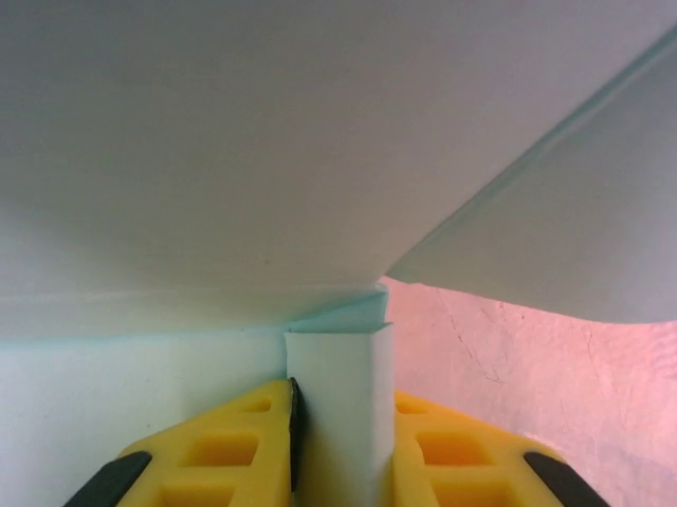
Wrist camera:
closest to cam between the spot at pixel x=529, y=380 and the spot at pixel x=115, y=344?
the spot at pixel x=115, y=344
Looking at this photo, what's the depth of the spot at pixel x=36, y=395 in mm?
74 mm
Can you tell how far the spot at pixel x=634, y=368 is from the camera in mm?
209 mm
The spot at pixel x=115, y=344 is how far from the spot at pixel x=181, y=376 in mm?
15 mm
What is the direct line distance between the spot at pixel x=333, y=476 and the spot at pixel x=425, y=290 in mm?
65 mm
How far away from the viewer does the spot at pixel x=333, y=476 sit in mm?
74 mm
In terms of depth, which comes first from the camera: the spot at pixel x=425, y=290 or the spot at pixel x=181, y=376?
the spot at pixel x=181, y=376
